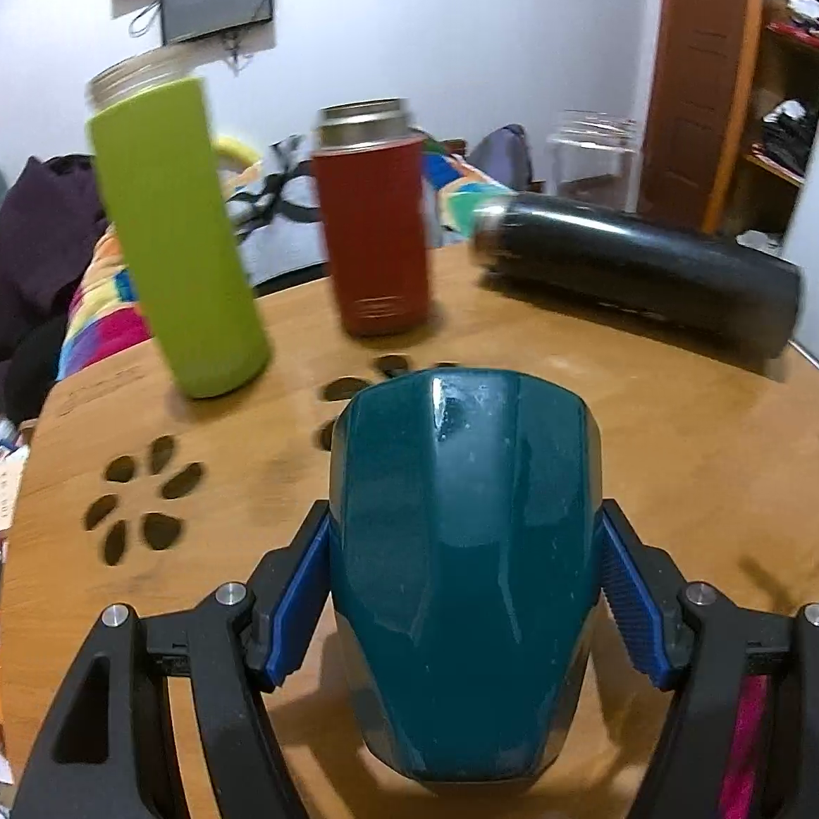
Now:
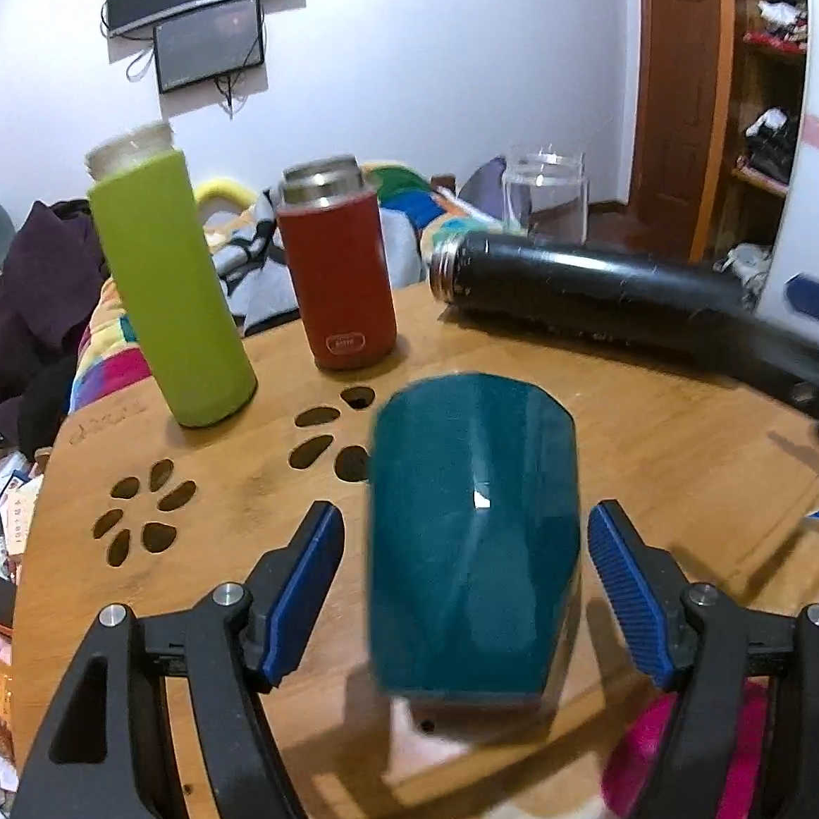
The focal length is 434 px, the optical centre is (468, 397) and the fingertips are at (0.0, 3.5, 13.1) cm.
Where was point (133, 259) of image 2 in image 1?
[139, 200]
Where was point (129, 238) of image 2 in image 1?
[135, 177]
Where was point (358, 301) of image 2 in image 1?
[395, 259]
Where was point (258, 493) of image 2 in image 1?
[279, 479]
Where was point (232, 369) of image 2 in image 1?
[243, 333]
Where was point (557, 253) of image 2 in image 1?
[609, 222]
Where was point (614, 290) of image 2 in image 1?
[670, 265]
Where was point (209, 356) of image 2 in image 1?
[218, 317]
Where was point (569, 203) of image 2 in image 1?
[617, 172]
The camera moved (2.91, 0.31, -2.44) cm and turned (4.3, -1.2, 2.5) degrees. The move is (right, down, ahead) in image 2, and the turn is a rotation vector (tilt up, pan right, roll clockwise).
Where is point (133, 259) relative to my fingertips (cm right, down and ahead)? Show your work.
In image 1: (139, 200)
Lens distortion: too large to triangulate
Depth ≈ 16.8 cm
Right of the camera ≈ -17.6 cm
Down from the camera ≈ -7.3 cm
From the fingertips = (right, down, depth) − fingertips = (-17.6, -7.3, 16.8) − (0.0, 3.5, 13.1) = (-17.6, -10.8, 3.7) cm
Between the fingers? no
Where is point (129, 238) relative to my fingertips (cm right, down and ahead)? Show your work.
In image 1: (135, 177)
Lens distortion: too large to triangulate
Depth ≈ 16.1 cm
Right of the camera ≈ -17.5 cm
Down from the camera ≈ -8.2 cm
From the fingertips = (right, down, depth) − fingertips = (-17.5, -8.2, 16.1) − (0.0, 3.5, 13.1) = (-17.5, -11.7, 3.0) cm
Between the fingers? no
